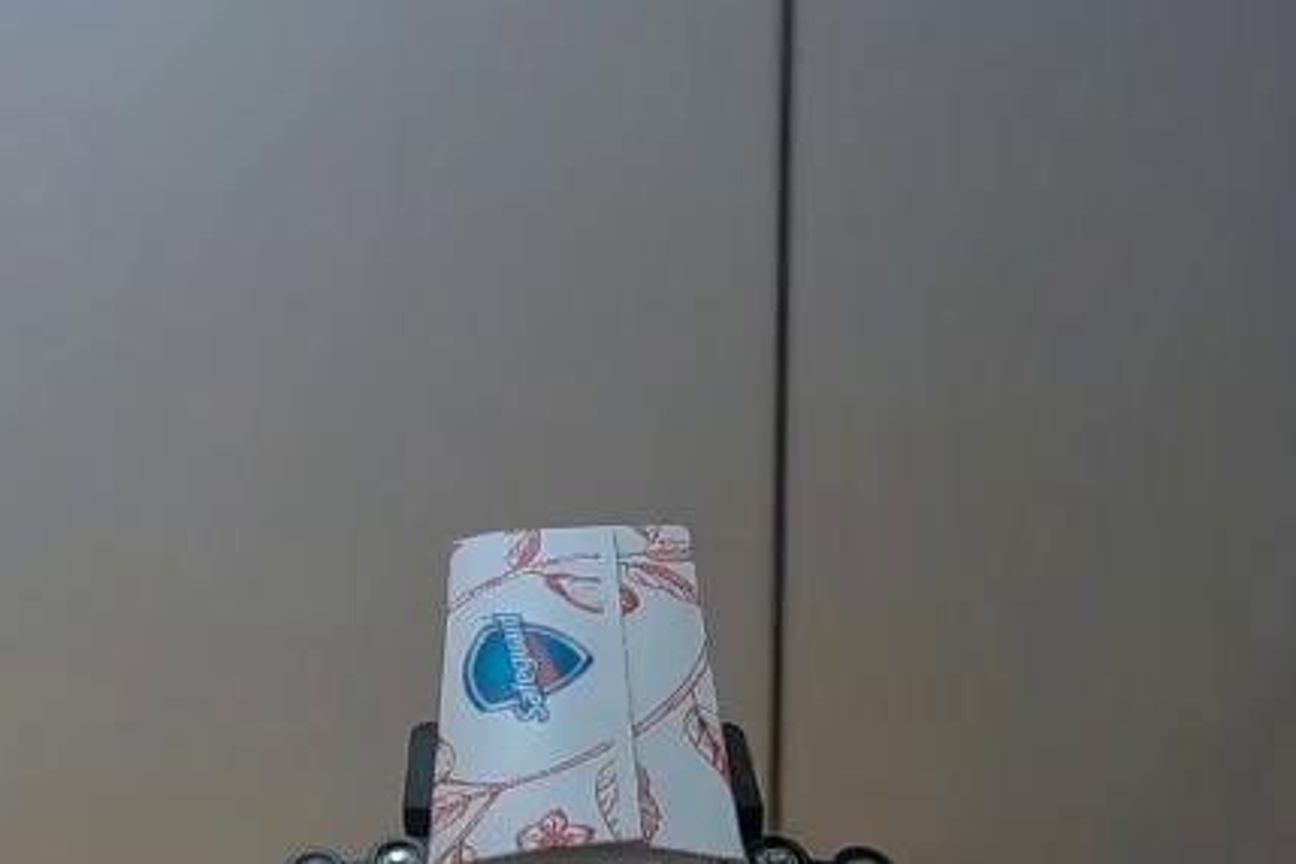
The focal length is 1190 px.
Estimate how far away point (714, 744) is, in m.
0.145
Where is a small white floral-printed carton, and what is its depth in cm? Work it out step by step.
Pixel: (584, 847)
Endpoints: (437, 772), (727, 766)
Apparent size = sqrt((727 - 437)**2 + (772 - 766)**2) = 290 px
Real size ~ 3.5 cm
Distance from the camera = focal length * real size / apparent size = 1190 * 3.5 / 290 = 14.4 cm
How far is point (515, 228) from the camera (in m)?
0.400
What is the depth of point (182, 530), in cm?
43.0
